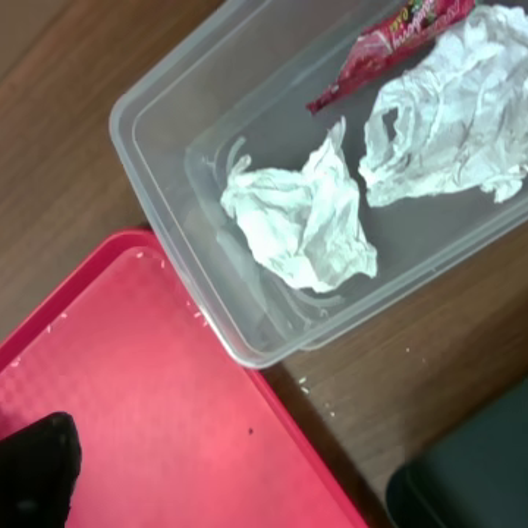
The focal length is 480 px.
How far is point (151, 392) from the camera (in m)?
0.392
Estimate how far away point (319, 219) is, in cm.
33.0
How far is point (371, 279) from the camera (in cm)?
33.6
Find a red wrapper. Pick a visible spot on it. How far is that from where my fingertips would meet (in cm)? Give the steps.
Where the fingertips would meet: pixel (305, 437), depth ≈ 9.5 cm
Red wrapper: pixel (387, 43), depth ≈ 31.7 cm
Ahead = object depth - fingertip depth = 31.7 - 9.5 = 22.2 cm
Right of the fingertips ≈ 5.4 cm
Down from the fingertips ≈ -18.1 cm
Total distance = √(ahead² + right² + down²) = √(22.2² + 5.4² + (-18.1)²) = 29.1 cm
